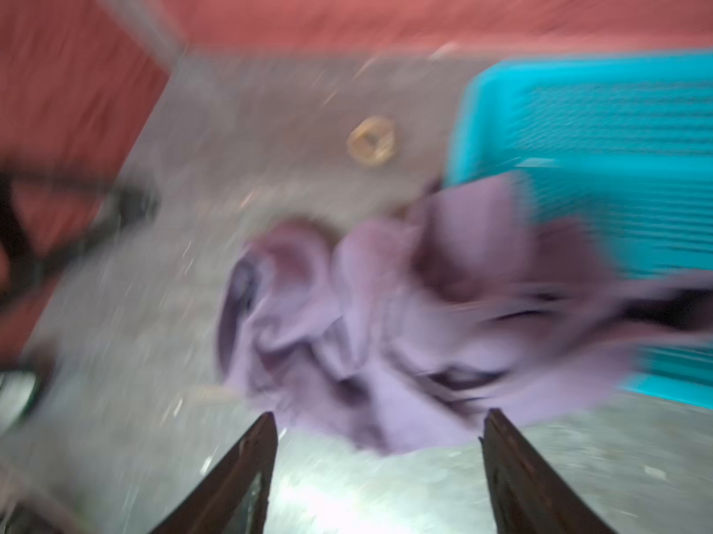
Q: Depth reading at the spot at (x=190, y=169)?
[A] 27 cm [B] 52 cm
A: [B] 52 cm
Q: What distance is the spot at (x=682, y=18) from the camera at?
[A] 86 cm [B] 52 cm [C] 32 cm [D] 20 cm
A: [C] 32 cm
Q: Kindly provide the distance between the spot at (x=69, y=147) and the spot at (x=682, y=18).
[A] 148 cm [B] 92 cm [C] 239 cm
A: [B] 92 cm
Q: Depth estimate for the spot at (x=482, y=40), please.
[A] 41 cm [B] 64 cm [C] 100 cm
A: [A] 41 cm
